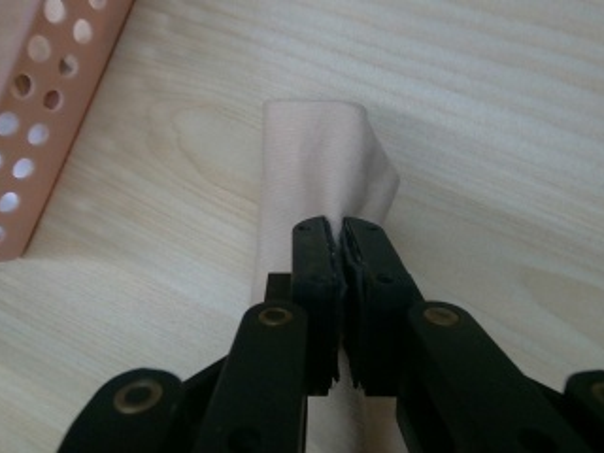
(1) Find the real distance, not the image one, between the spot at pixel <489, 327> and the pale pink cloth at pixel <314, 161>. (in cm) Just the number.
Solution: 9.3
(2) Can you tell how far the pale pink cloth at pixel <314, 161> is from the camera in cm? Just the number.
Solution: 13.4
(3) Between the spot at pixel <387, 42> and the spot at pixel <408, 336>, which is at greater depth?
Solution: spot at pixel <387, 42>
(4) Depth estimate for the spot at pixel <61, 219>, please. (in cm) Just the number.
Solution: 18.4
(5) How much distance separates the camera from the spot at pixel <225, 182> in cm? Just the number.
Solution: 17.4
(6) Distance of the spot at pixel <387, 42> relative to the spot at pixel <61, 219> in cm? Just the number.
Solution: 16.2
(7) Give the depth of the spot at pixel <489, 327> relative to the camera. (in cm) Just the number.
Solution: 15.7
